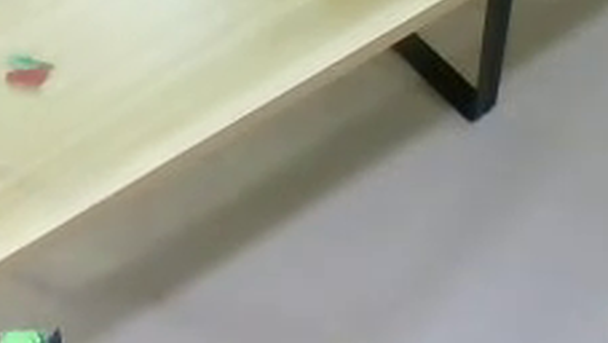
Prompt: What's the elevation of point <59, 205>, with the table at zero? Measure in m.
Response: 0.160 m.

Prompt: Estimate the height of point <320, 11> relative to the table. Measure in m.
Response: 0.159 m.

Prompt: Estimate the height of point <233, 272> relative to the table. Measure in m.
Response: 0.000 m.

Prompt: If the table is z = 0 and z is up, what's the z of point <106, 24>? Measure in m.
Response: 0.159 m.

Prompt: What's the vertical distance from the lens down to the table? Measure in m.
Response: 0.591 m.

